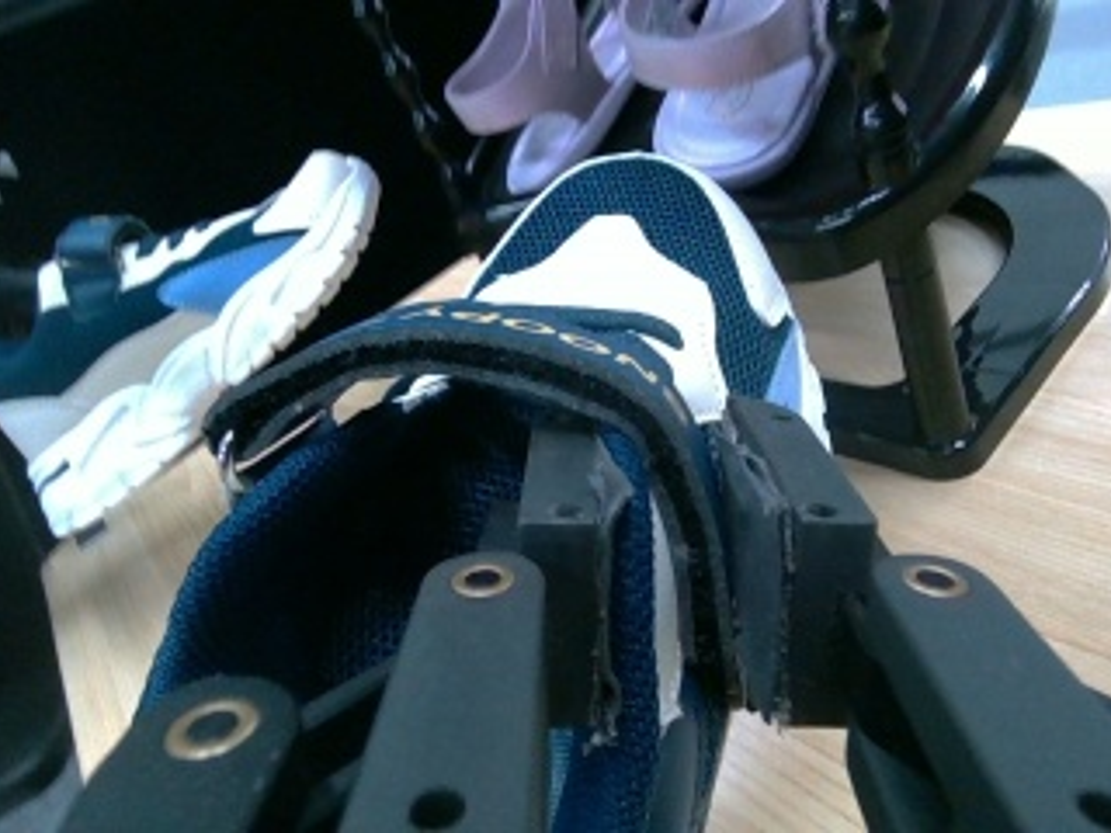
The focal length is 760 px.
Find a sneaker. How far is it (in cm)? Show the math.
Pixel: (175, 310)
Edge pixels: (19, 444), (320, 151)
Apparent size = sqrt((320 - 19)^2 + (444 - 151)^2) = 420 px
Actual size: about 18.7 cm
Distance = focal length * actual size / apparent size = 760 * 18.7 / 420 = 33.8 cm
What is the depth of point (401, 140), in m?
1.27
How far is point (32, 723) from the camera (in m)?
0.40
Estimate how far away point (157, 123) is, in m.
1.08
